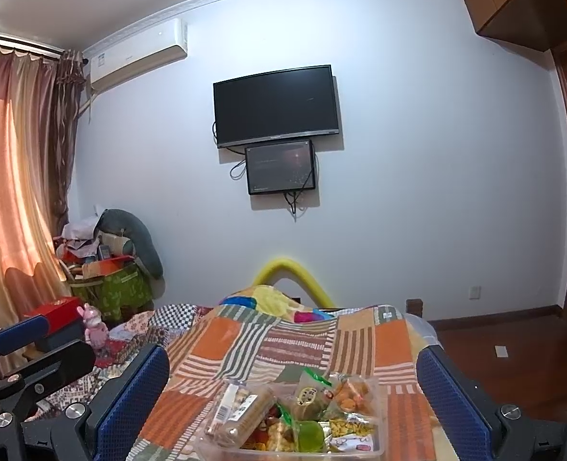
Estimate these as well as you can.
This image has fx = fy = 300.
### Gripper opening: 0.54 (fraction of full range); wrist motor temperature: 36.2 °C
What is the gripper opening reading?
0.54 of full range

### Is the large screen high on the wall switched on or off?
It looks off

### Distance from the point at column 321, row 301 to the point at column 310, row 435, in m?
The distance from the point at column 310, row 435 to the point at column 321, row 301 is 1.50 m.

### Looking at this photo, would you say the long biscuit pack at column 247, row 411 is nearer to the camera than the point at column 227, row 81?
yes

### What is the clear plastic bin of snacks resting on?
A striped, patterned cloth

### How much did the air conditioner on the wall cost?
I can't tell its price from the photo.

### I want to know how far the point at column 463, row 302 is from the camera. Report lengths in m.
From the lens, the point at column 463, row 302 is about 1.66 m away.

